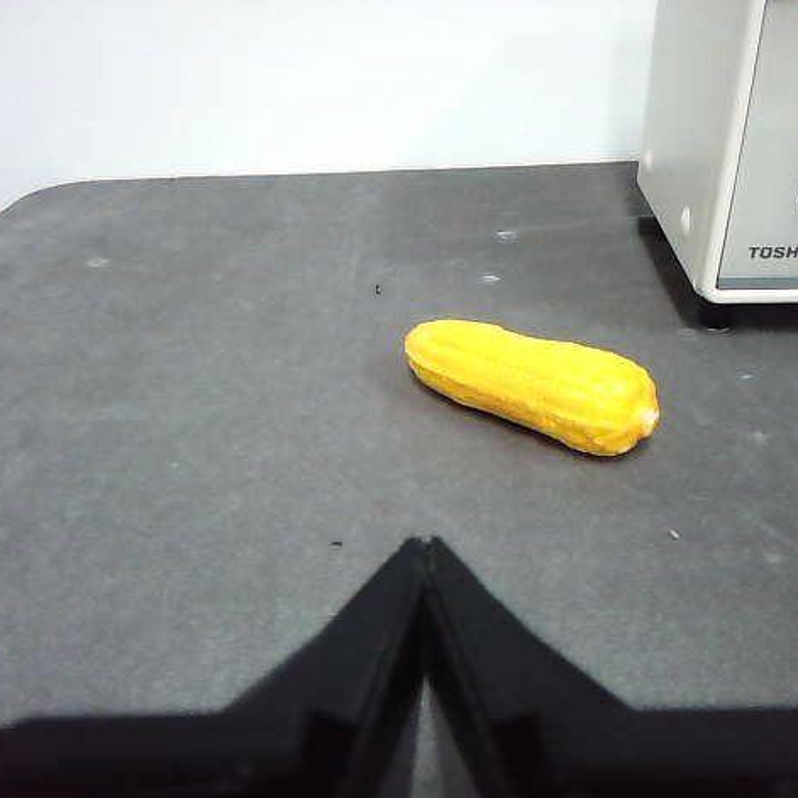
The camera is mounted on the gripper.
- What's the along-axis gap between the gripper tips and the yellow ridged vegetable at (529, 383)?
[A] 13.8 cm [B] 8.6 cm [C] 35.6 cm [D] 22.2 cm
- D
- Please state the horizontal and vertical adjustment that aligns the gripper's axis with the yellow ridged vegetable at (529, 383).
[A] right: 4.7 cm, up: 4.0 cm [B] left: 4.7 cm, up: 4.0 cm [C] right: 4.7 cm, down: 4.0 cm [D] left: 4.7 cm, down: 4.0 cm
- C
